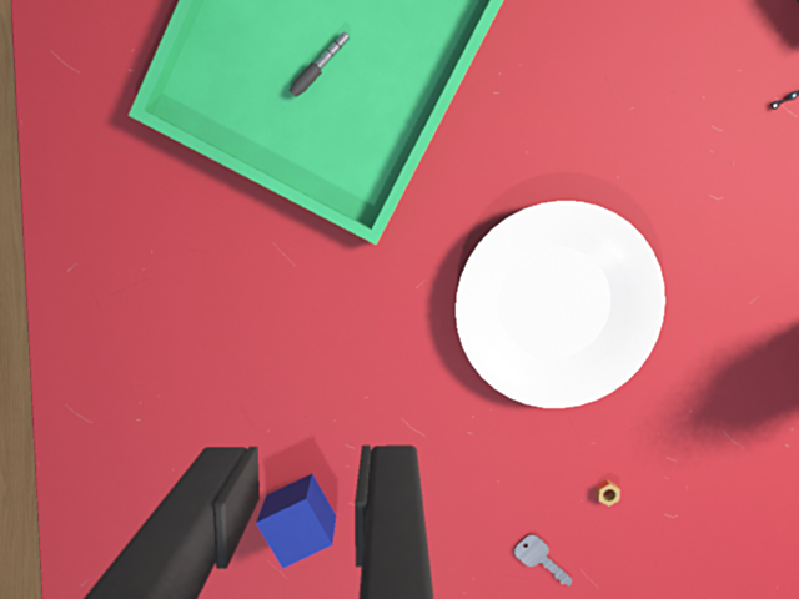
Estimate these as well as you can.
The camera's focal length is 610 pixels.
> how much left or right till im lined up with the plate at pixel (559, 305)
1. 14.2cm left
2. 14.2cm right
2. 14.2cm right
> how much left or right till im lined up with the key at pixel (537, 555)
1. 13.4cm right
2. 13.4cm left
1. 13.4cm right
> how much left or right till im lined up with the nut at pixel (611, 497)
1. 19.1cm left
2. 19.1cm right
2. 19.1cm right
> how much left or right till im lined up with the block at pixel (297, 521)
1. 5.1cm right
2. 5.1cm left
2. 5.1cm left
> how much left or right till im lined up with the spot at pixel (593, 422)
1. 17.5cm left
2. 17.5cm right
2. 17.5cm right
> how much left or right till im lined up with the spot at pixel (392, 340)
1.7cm right.
